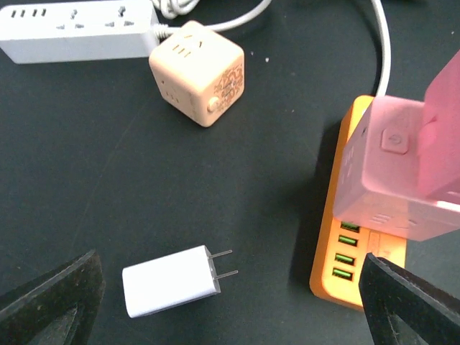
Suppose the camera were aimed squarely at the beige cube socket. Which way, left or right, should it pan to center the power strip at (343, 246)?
right
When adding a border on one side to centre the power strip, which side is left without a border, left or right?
left
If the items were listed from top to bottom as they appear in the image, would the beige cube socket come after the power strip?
no
